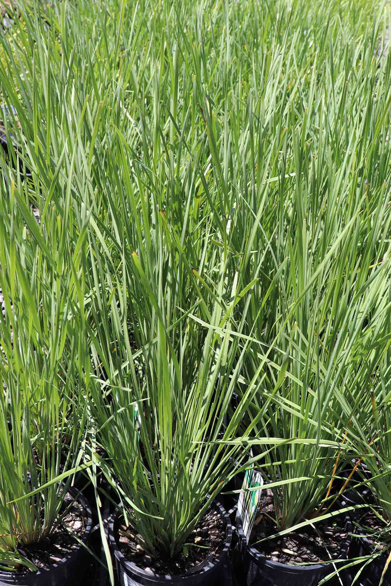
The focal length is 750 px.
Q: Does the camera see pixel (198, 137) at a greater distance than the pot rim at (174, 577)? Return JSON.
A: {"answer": true}
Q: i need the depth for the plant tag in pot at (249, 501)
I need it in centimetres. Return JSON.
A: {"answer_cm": 107.2}
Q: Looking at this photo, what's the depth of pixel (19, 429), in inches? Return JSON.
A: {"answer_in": 40.8}
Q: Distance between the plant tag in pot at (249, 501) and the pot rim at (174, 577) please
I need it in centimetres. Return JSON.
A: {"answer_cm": 14.8}
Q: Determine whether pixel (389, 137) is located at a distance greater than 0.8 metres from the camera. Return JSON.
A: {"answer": true}
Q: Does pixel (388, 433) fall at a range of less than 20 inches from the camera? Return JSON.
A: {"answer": false}
